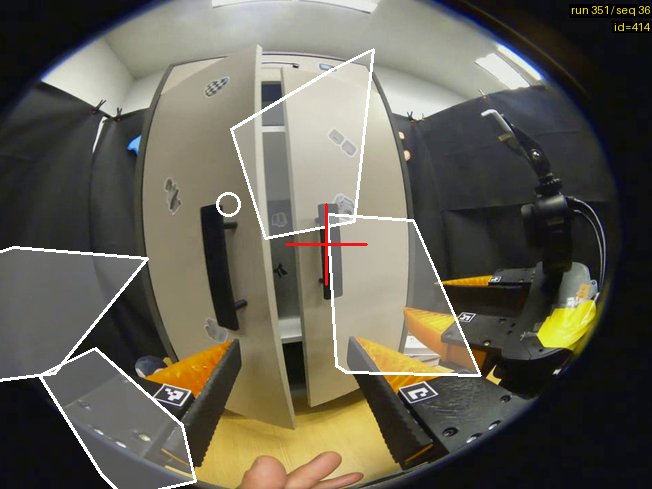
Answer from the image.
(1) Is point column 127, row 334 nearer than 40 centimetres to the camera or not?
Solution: no
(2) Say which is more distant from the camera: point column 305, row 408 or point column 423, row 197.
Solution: point column 423, row 197
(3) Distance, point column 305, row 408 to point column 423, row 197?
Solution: roughly 155.1 centimetres
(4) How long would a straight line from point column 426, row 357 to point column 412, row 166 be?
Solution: roughly 142.4 centimetres
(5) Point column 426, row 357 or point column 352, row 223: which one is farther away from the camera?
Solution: point column 426, row 357
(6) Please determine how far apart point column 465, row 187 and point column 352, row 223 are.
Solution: roughly 152.0 centimetres
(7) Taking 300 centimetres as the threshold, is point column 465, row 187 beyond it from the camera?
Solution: no
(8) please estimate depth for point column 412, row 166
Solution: roughly 141.5 centimetres
